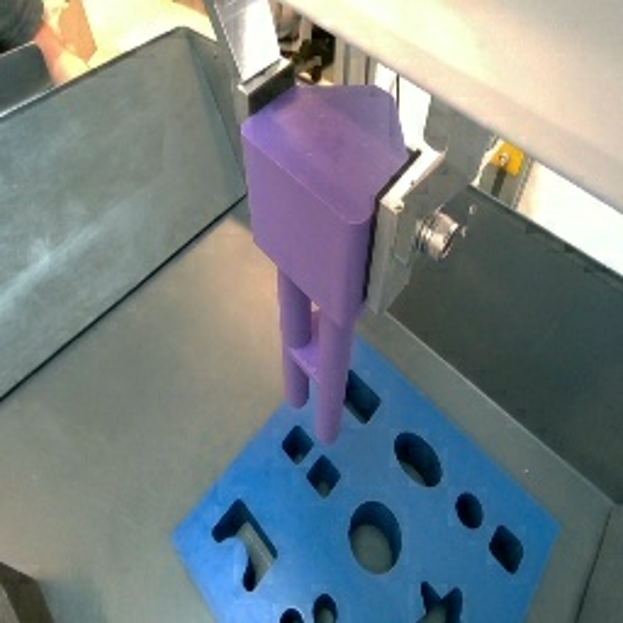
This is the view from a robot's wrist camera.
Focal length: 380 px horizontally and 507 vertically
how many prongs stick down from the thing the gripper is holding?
two prongs
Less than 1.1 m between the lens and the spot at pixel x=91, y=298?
yes
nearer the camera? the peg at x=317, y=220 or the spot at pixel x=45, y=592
peg at x=317, y=220
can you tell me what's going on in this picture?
a metal gripper is holding a purple piece with prongs over a blue board with variously shaped holes, inside a grey bin.
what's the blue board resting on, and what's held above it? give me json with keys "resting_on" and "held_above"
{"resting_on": "grey bin floor", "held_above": "purple pronged piece"}
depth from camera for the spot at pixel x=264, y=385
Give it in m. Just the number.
0.428
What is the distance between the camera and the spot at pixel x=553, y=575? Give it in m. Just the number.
0.331
